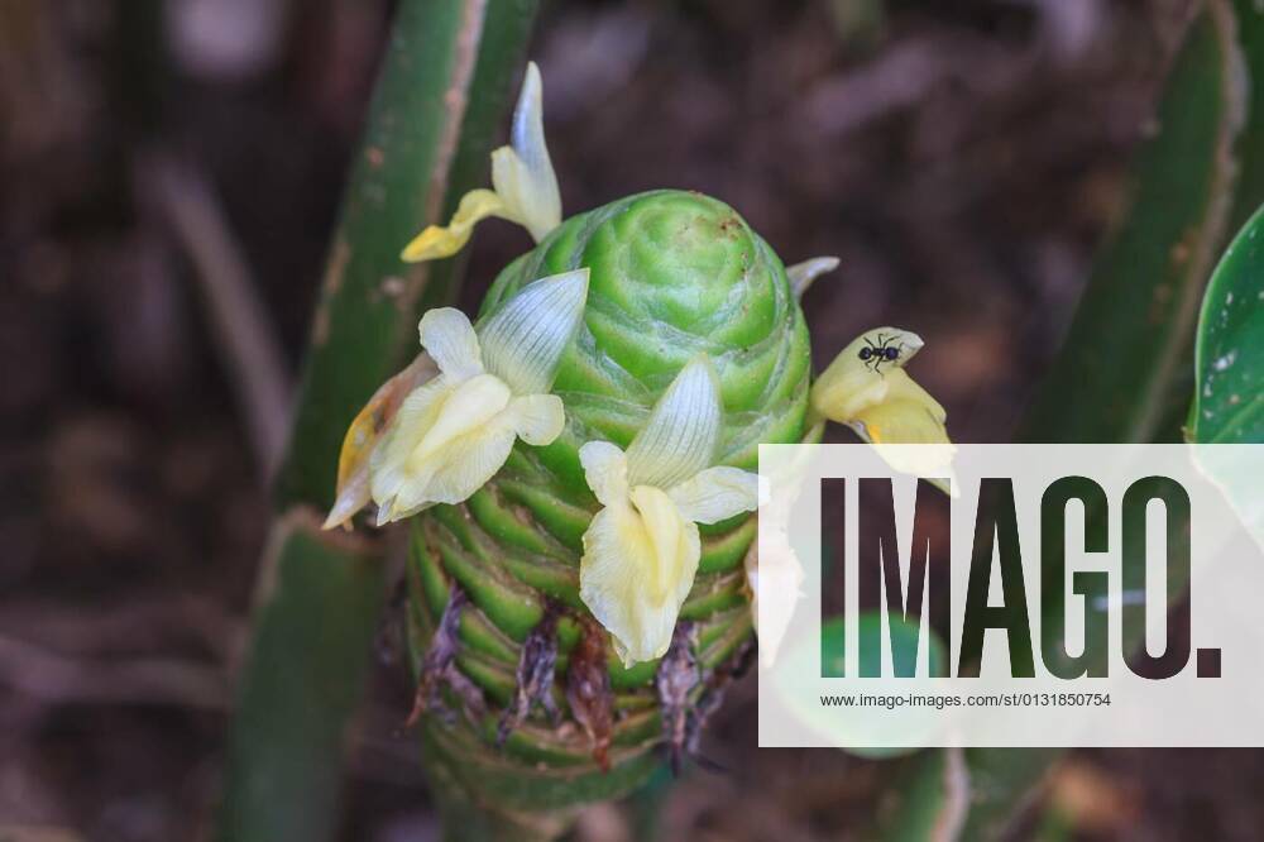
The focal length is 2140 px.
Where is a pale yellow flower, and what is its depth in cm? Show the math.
Pixel: (657, 515)
Edge pixels: (619, 656), (705, 358)
Apparent size = √((705 - 619)² + (656 - 358)²) = 310 px
Actual size ≈ 4.4 cm
Distance = focal length · actual size / apparent size = 2140 · 4.4 / 310 = 30.4 cm
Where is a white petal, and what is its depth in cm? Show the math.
Pixel: (528, 164)
Edge pixels: (527, 65), (537, 242)
Apparent size = √((537 - 527)² + (242 - 65)²) = 177 px
Actual size ≈ 2.9 cm
Distance = focal length · actual size / apparent size = 2140 · 2.9 / 177 = 35.1 cm
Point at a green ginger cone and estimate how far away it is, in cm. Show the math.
Pixel: (592, 483)
Edge pixels: (497, 837), (668, 192)
Apparent size = √((668 - 497)² + (837 - 192)²) = 667 px
Actual size ≈ 9.8 cm
Distance = focal length · actual size / apparent size = 2140 · 9.8 / 667 = 31.4 cm
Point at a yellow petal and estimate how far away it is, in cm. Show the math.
Pixel: (638, 572)
Edge pixels: (631, 664), (646, 487)
Apparent size = √((646 - 631)² + (664 - 487)²) = 178 px
Actual size ≈ 2.5 cm
Distance = focal length · actual size / apparent size = 2140 · 2.5 / 178 = 30.1 cm
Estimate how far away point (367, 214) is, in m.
0.40
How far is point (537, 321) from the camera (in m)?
0.31
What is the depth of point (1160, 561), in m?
0.40
